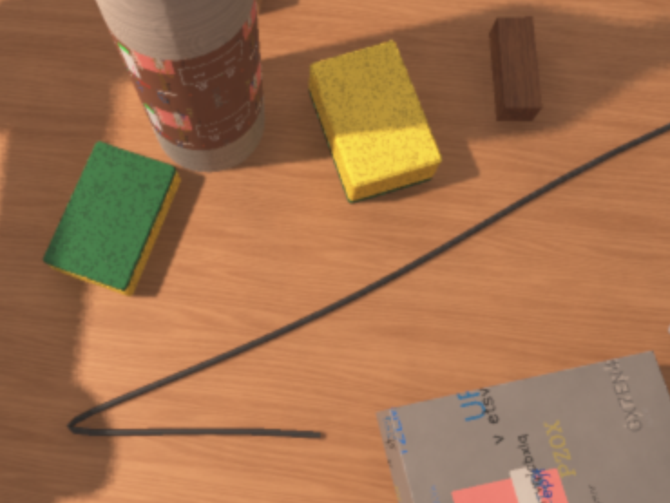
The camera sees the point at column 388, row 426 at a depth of 41.0 cm.
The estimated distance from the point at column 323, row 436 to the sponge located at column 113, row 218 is 21.7 cm.
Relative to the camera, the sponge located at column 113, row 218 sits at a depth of 45.4 cm.
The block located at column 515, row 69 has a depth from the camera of 51.4 cm.
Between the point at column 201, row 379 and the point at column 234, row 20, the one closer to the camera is the point at column 234, row 20.
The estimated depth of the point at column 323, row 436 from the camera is 44.7 cm.
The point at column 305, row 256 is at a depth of 48.3 cm.
